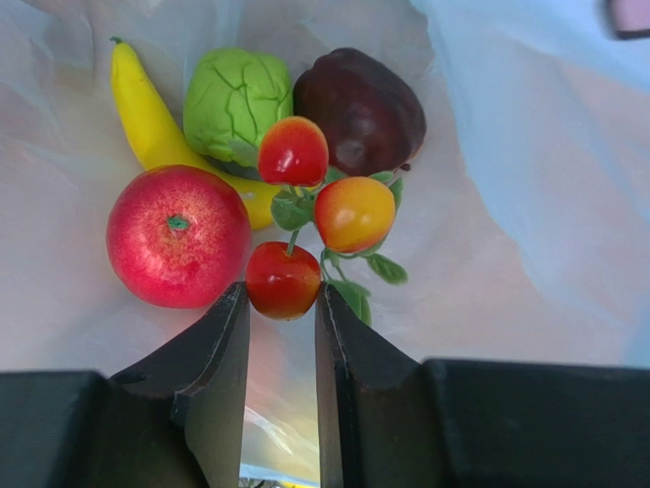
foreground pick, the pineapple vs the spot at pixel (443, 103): no pineapple in view
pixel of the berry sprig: (284, 282)
